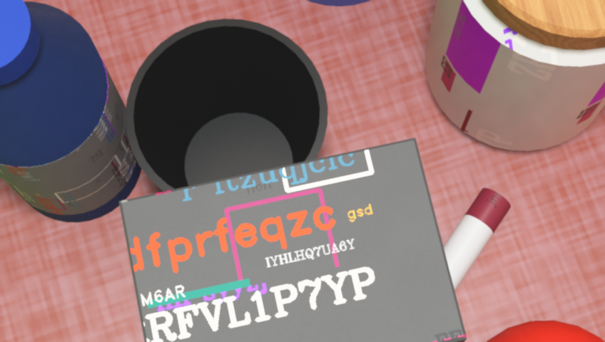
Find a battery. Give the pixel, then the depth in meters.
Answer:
(474, 232), 0.481 meters

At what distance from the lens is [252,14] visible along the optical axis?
1.716ft

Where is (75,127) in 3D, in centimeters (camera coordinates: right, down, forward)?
(-7.8, -1.5, 40.0)

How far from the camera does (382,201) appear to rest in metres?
0.331

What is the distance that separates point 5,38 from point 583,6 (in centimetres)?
18.7

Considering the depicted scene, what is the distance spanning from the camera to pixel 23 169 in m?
0.415

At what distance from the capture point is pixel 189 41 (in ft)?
1.459

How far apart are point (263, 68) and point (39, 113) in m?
0.108

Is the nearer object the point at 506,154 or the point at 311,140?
the point at 311,140

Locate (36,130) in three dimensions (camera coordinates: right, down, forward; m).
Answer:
(-0.090, -0.014, 0.391)

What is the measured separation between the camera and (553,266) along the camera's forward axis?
49.2 cm

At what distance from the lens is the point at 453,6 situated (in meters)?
0.422

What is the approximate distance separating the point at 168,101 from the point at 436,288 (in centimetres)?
17.9

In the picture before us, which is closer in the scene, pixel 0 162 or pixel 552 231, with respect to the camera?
pixel 0 162

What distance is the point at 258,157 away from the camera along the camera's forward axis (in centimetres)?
50.1

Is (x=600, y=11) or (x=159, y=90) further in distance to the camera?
(x=159, y=90)

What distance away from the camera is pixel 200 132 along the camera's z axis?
50.4 cm

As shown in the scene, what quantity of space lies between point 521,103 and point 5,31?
19.4 centimetres
